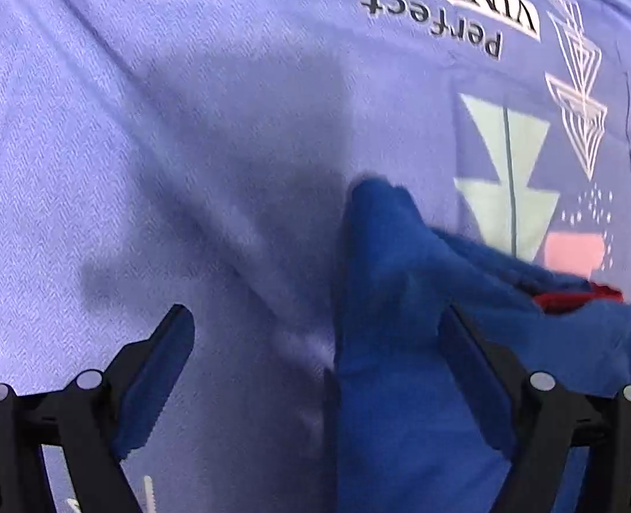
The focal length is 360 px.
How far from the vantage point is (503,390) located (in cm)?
7.5

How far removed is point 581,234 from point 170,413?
0.269m

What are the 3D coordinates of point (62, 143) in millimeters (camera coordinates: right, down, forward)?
(-108, -45, 119)

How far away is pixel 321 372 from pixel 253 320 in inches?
1.51

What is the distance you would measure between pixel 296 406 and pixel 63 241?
0.123 metres

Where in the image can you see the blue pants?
(431, 366)

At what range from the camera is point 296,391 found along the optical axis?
0.151 m

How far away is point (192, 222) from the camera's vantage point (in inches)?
5.39

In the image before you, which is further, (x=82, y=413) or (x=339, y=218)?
(x=339, y=218)

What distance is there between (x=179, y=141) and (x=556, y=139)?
0.743ft

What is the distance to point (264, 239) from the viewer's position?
0.475ft

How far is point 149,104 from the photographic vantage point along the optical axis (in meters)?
0.128

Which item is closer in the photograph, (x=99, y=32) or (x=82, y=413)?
(x=82, y=413)

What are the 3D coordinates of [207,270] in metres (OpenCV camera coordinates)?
(-0.043, 0.006, 0.140)

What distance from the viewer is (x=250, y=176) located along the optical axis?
14.1cm

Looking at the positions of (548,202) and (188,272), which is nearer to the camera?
(188,272)

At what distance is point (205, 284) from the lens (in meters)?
0.140

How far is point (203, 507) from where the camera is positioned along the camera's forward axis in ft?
0.451

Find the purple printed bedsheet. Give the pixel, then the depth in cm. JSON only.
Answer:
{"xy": [199, 104], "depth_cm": 13.3}
